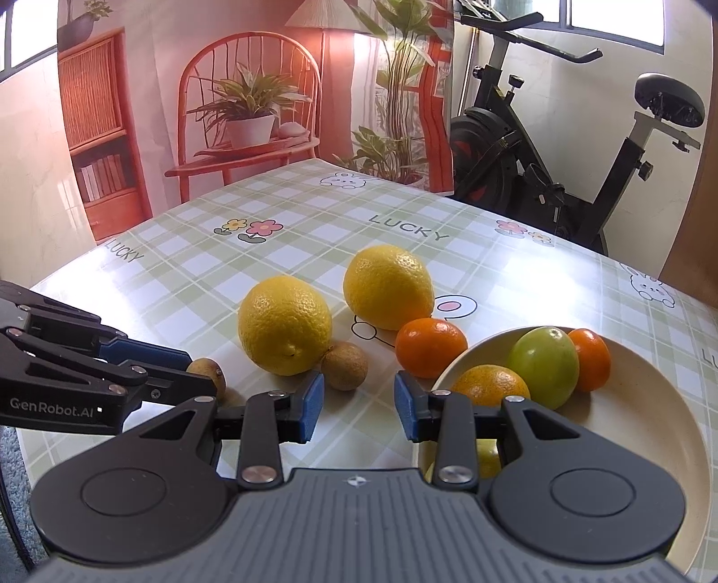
Any checked table in view? True or false?
Answer:
True
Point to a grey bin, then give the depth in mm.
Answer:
I don't see the grey bin anywhere in the frame.
Where along the depth axis is the mandarin at [430, 346], counting from the camera? In mm, please.
Answer:
Approx. 184 mm
In three-dimensional space, how far apart are the surface at [353, 441] and the exercise bike at [538, 170]? In mm, please.
Answer:
Approx. 867 mm
Locate a green fruit with one point.
Answer:
[545, 366]
The surface at [267, 189] or the surface at [531, 264]: which one is nearer the camera?
Answer:
The surface at [531, 264]
What's the distance from my viewpoint to the surface at [318, 306]? In mm, please.
Answer:
Approx. 187 mm
